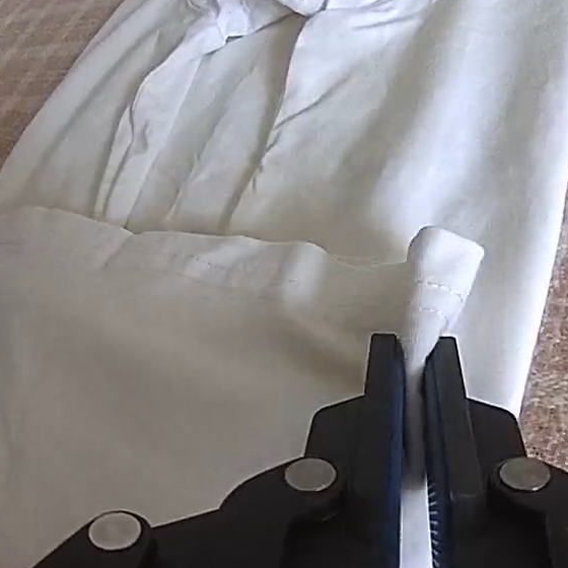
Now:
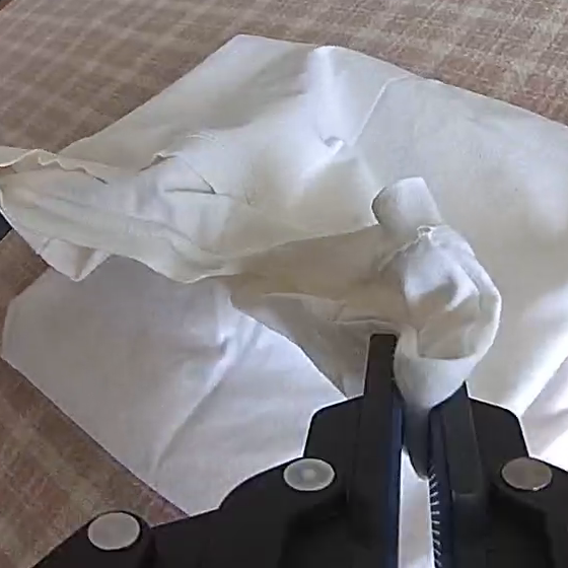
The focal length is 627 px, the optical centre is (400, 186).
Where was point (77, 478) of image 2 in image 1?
out of view
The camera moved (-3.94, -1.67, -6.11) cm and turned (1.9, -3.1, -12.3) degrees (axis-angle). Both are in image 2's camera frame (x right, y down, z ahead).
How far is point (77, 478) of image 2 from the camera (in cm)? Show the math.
Same point in image 1: out of view, so can't triangulate
Depth by eye ≈ 20.1 cm
